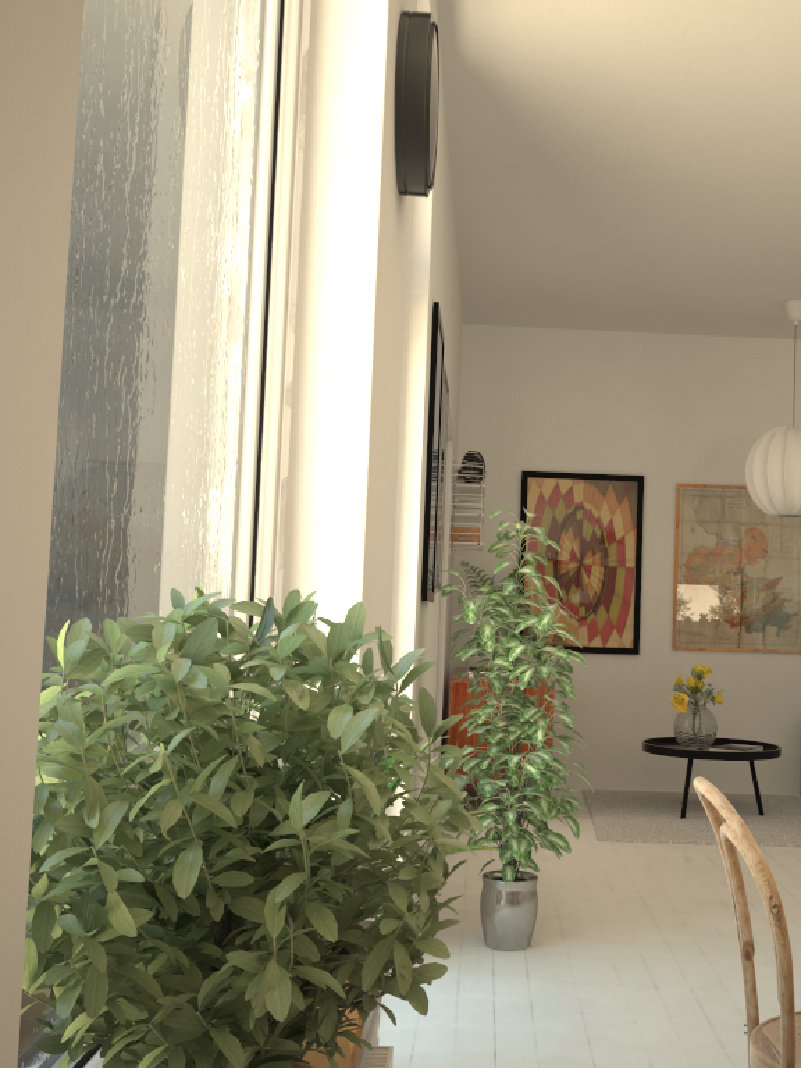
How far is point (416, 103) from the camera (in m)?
2.560
